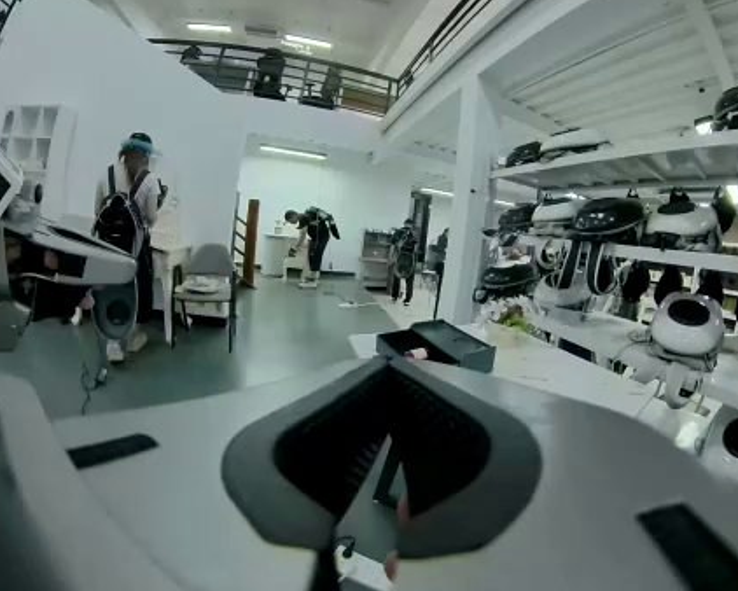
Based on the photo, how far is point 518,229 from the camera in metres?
1.463

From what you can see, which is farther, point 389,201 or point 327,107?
point 389,201

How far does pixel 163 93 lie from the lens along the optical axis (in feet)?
5.326

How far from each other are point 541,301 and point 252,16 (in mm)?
8029

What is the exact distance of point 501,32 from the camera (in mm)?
1094

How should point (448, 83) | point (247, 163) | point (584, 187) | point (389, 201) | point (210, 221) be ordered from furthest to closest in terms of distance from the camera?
1. point (389, 201)
2. point (247, 163)
3. point (210, 221)
4. point (448, 83)
5. point (584, 187)

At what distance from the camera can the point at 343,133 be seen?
12.208 feet

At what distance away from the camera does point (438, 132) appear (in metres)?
2.930

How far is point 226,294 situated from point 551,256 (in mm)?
2246

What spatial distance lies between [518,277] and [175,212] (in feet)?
9.414

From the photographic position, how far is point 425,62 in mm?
2707

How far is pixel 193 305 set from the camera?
231.9 cm

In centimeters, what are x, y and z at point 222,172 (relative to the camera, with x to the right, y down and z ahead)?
(-139.3, -107.9, 214.2)

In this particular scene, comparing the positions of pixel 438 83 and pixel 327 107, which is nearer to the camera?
pixel 438 83

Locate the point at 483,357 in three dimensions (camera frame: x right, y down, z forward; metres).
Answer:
(0.314, 0.183, 0.717)

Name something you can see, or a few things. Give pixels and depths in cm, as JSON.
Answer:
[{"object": "box", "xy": [439, 343], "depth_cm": 77.4}]

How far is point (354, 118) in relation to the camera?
3599 millimetres

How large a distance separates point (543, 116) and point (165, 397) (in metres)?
4.147
